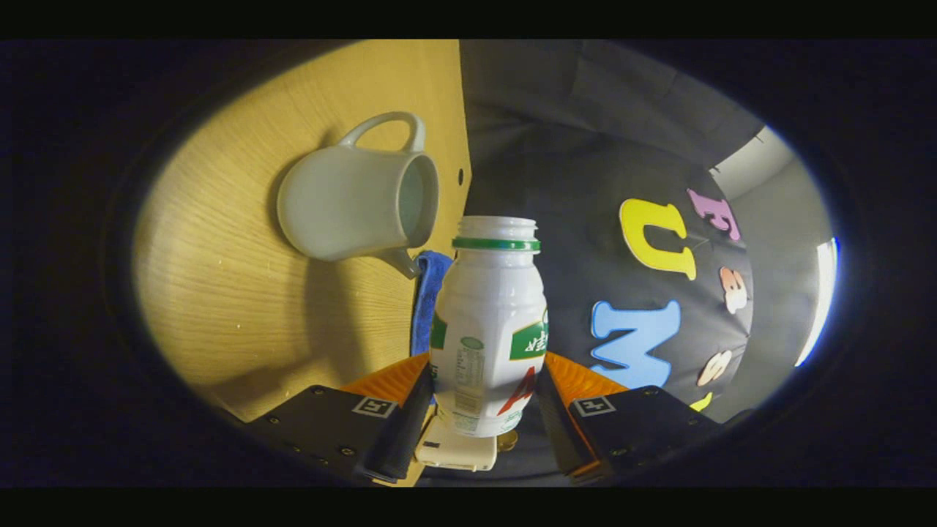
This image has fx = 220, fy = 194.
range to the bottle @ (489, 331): 9.1 centimetres
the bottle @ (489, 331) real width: 5.6 centimetres
